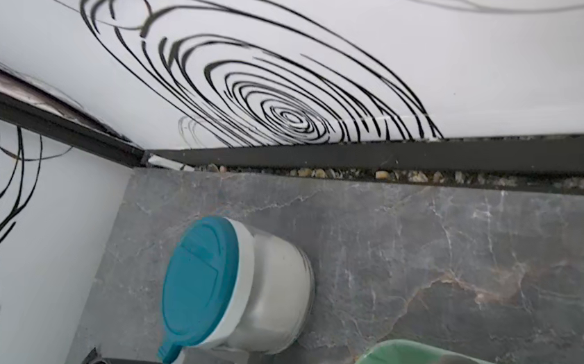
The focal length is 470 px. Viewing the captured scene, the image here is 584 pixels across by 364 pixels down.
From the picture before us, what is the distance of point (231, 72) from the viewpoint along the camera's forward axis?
0.392 meters

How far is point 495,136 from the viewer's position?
0.299 metres

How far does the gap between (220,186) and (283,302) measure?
0.214 m

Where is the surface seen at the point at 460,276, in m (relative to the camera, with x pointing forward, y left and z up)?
(0.264, -0.101, -0.053)

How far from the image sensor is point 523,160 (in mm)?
269

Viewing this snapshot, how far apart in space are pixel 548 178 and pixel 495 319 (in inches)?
3.37

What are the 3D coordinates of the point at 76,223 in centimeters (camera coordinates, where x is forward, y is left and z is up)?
(75.9, 31.6, -5.9)

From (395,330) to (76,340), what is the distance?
21.60 inches

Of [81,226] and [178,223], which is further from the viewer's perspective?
[81,226]

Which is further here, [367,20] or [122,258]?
[122,258]

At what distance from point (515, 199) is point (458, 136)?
0.082 metres

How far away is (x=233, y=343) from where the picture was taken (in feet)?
1.077

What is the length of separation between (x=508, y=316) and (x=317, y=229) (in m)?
0.174

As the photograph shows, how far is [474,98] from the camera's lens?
27.4 cm

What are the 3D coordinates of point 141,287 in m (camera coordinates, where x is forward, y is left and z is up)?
(0.589, 0.174, -0.119)

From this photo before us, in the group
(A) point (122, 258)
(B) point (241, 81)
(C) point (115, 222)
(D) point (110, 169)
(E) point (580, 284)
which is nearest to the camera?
(E) point (580, 284)

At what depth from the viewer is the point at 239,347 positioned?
33.6cm

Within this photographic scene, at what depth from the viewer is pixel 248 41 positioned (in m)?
0.331

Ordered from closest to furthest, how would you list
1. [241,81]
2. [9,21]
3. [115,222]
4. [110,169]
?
[241,81], [9,21], [115,222], [110,169]

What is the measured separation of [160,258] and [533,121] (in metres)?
0.445

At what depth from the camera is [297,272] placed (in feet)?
1.133

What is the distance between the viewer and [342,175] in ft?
1.279

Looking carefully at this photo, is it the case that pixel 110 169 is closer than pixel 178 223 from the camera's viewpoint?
No
